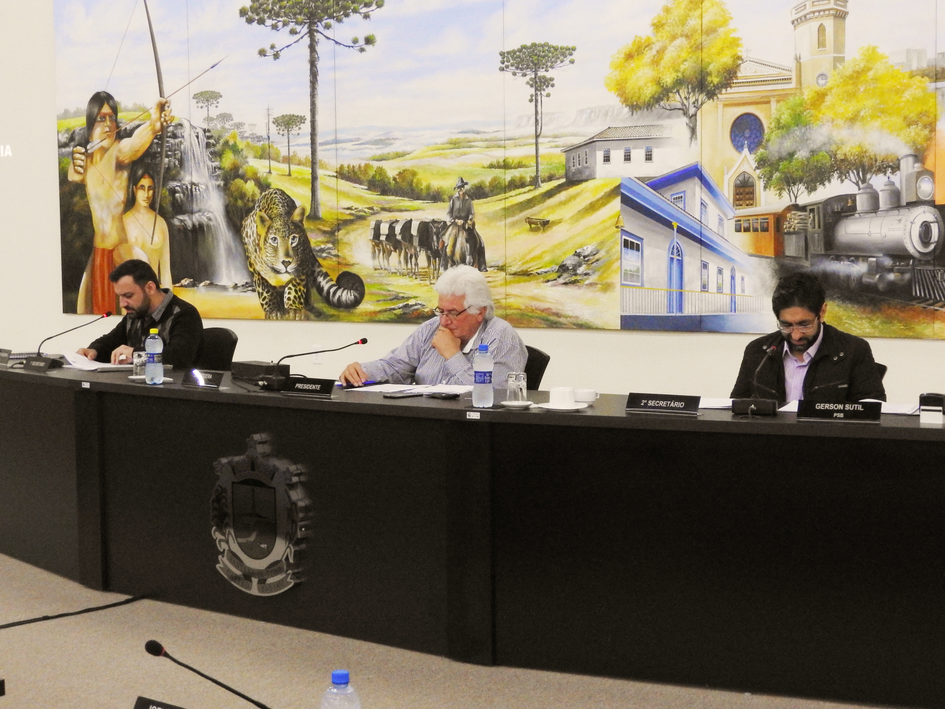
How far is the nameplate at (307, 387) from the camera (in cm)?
579.1
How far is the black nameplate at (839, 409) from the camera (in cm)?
480.3
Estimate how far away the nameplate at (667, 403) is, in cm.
512.2
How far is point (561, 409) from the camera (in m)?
5.196
